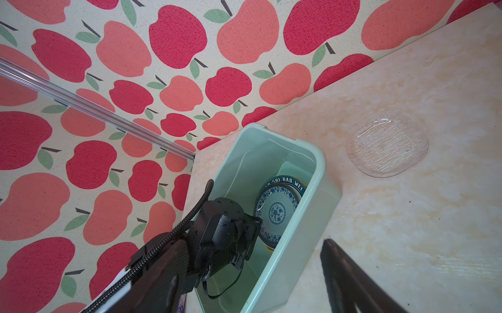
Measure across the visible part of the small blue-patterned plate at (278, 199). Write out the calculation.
Real size: about 15.4 cm
Opposite edges: (259, 236), (286, 184)
Size in the image = sqrt((286 - 259)^2 + (236 - 184)^2) = 59 px
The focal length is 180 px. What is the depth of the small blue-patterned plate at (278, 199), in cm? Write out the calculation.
Depth = focal length * real size / size in the image = 180 * 15.4 / 59 = 47.0 cm
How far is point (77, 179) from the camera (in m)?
0.641
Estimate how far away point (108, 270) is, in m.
0.640
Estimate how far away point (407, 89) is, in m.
0.423
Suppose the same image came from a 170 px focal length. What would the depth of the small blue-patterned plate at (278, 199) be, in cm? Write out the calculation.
Depth = focal length * real size / size in the image = 170 * 15.4 / 59 = 44.4 cm
